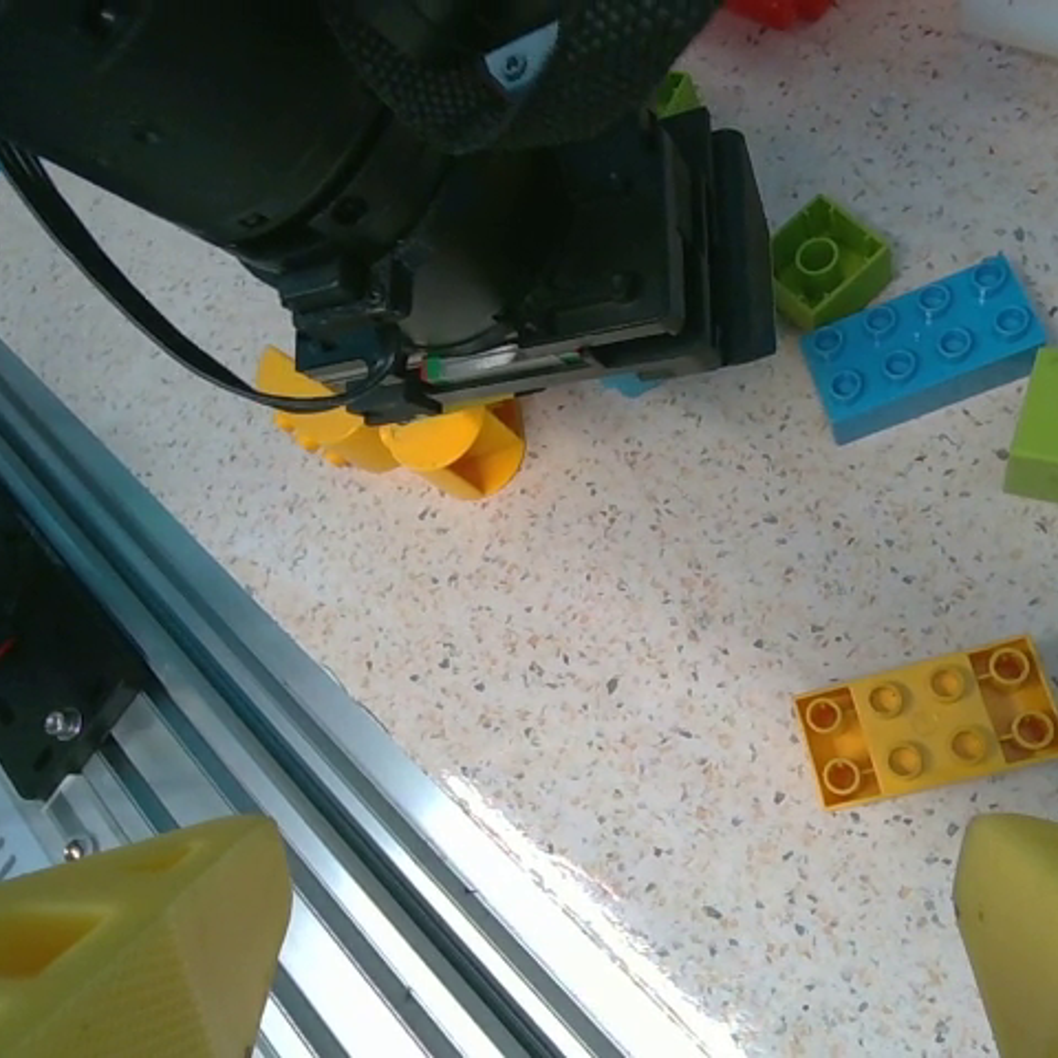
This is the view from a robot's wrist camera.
Turning the image 90 degrees counterclockwise, in which half would the blue brick seen at (x=964, y=336) land, bottom or top?
Answer: Top.
If the blue brick seen at (x=964, y=336) had to be moved to sit on the centre marker, should it go left or right?
Answer: Left.
